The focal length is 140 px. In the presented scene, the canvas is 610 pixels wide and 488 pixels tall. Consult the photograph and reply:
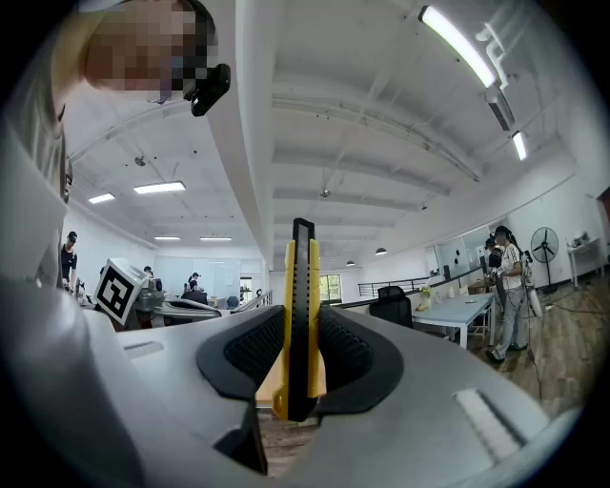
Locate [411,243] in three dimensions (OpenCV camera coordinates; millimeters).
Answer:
(4441, 157, 5227)

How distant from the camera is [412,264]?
5225 millimetres

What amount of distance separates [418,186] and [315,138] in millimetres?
3188

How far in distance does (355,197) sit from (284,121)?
10.446ft

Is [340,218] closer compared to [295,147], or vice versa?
[295,147]

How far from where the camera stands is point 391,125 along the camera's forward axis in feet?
5.331

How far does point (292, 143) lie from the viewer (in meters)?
2.401

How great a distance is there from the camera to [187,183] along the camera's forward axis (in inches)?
119.08

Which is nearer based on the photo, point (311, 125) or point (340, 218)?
point (311, 125)

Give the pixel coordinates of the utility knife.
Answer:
(301, 285)

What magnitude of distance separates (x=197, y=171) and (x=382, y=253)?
22.102ft

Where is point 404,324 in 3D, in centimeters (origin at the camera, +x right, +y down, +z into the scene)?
(105.7, 90.3, 121.9)

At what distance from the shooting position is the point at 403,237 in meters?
5.578

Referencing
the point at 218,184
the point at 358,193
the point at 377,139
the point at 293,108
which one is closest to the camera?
the point at 293,108

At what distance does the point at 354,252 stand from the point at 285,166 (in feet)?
19.387

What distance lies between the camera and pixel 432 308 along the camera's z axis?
1.410m

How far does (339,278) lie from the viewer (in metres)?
7.105

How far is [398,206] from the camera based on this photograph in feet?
15.546
